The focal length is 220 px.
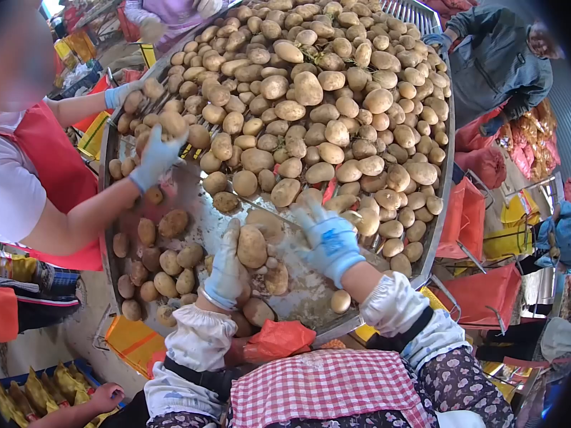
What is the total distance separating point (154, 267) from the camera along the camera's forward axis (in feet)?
1.406

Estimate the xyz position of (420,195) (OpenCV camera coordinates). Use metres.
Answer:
(0.341, -0.047, 0.477)

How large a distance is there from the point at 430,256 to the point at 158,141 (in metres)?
0.647

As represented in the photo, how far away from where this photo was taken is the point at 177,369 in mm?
232

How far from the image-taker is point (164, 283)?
403 millimetres

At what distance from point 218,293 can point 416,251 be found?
44.3cm

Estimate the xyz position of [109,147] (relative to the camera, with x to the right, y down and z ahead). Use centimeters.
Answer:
(-50.9, -20.2, 46.5)

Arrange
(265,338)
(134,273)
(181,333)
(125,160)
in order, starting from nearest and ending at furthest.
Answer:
(181,333)
(265,338)
(134,273)
(125,160)

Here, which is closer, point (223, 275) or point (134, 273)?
point (223, 275)

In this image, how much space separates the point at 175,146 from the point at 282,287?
0.365 m

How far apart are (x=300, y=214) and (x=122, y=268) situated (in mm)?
466

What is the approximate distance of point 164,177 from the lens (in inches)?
19.51

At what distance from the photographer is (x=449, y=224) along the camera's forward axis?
0.672 m

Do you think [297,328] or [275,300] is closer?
[297,328]

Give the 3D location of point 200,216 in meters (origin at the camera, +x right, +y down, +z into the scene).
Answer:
(-0.198, 0.006, 0.485)

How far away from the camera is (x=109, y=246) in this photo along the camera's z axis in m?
0.403

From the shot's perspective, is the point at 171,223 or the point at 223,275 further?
the point at 171,223

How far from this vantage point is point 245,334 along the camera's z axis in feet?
1.335

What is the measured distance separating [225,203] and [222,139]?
140 millimetres

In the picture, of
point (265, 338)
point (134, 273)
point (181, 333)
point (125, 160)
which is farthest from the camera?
point (125, 160)

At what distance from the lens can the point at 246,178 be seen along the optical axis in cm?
45.2

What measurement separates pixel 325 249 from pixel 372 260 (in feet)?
0.666

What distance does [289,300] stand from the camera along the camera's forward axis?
0.459 metres
